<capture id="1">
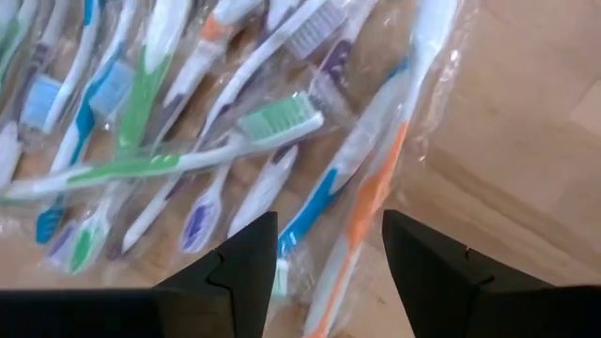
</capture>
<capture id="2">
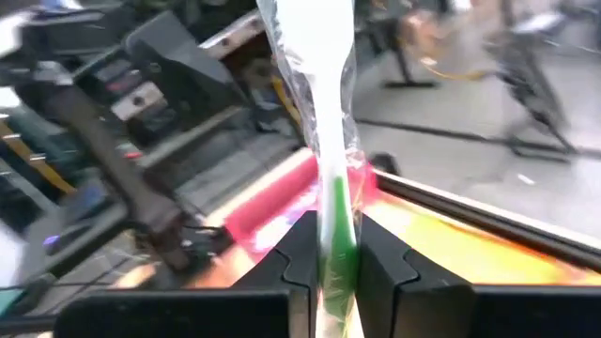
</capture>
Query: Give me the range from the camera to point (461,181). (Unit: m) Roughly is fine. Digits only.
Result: 1.76
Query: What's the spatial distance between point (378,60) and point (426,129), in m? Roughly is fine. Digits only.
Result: 2.07
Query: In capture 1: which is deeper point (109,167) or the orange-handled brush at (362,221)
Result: point (109,167)
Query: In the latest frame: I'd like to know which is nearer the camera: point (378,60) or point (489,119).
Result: point (489,119)
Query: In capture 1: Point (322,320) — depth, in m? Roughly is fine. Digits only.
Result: 0.15
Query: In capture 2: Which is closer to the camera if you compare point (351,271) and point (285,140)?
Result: point (351,271)
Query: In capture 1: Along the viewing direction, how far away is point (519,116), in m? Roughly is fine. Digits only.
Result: 0.12
